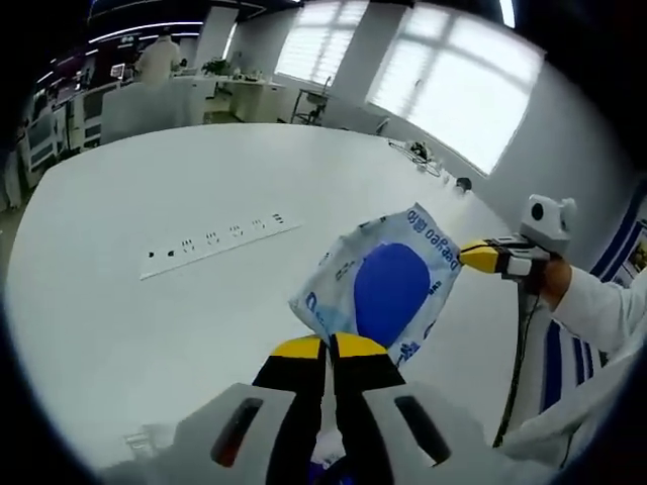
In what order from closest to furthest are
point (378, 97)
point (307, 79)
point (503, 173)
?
point (503, 173) → point (378, 97) → point (307, 79)

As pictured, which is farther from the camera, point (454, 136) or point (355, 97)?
point (355, 97)

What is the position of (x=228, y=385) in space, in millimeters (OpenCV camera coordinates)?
(-105, 152, 167)

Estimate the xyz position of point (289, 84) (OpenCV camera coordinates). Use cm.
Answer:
(-70.7, -278.3, 301.3)

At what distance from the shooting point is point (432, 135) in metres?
1.893

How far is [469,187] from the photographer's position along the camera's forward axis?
124.3 cm

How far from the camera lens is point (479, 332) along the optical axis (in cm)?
33.8

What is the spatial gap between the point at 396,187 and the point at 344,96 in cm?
249.0

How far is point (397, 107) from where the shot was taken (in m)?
2.061

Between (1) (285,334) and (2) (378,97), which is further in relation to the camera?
(2) (378,97)

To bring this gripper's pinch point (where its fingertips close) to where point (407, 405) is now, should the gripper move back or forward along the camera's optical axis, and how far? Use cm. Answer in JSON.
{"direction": "back", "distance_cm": 7.5}

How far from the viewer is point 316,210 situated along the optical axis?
0.440 m

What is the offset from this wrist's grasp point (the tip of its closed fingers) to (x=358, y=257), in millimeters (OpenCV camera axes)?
(26, -37, 46)

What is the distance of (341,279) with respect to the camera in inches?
5.73

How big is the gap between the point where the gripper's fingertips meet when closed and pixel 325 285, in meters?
0.024

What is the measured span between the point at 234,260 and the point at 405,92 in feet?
8.511

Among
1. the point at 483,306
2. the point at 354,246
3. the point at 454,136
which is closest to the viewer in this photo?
the point at 354,246

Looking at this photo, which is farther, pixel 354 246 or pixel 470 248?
pixel 470 248

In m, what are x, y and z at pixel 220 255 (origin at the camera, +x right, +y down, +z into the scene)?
(-0.157, 0.021, 0.281)

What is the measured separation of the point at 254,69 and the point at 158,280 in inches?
215.00

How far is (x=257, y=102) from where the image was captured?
253.3cm

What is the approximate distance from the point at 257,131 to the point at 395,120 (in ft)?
6.645

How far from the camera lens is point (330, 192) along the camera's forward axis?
1.678 feet

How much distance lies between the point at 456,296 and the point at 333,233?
0.998 feet

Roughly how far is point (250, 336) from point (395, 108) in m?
2.649

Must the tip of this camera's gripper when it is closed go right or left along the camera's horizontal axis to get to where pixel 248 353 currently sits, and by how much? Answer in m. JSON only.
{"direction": "left", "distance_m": 0.088}

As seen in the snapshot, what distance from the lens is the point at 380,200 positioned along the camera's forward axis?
0.583 meters
